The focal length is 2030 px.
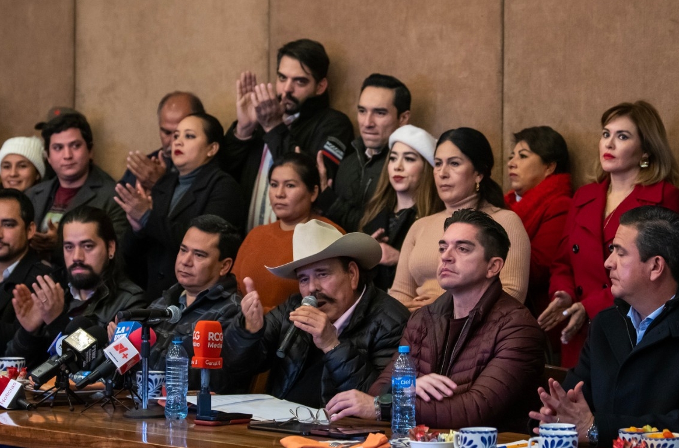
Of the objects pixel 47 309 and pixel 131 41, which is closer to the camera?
pixel 47 309

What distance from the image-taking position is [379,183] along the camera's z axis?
9396 mm

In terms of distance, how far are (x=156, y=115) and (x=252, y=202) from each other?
2.57m

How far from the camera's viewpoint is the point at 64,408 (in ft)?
21.9

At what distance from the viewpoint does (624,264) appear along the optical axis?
5.81 meters

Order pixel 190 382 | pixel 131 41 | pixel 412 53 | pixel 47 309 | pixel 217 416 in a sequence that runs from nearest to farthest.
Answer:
pixel 217 416 < pixel 190 382 < pixel 47 309 < pixel 412 53 < pixel 131 41

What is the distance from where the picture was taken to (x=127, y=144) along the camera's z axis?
42.8 feet

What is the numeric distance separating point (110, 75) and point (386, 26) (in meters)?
2.81

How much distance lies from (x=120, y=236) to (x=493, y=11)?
2.31m

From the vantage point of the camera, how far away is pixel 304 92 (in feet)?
34.8

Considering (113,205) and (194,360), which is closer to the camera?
(194,360)

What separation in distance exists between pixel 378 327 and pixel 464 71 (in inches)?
132

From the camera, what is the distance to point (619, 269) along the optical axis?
19.1 feet

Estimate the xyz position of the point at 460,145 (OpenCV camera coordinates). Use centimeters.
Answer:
(50, -32, 832)

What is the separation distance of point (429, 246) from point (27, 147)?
4454 millimetres

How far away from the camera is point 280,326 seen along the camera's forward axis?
25.4ft

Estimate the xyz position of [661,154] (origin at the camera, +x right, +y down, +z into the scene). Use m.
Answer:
(1.30, -0.28, 8.21)

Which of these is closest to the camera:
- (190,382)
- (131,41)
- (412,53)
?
(190,382)

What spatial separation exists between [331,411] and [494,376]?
500 mm

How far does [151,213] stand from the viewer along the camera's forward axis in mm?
10145

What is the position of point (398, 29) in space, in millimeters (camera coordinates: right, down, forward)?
(319, -1048, 10937)

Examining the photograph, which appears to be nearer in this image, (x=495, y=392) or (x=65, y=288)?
(x=495, y=392)

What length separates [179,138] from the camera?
34.2 ft
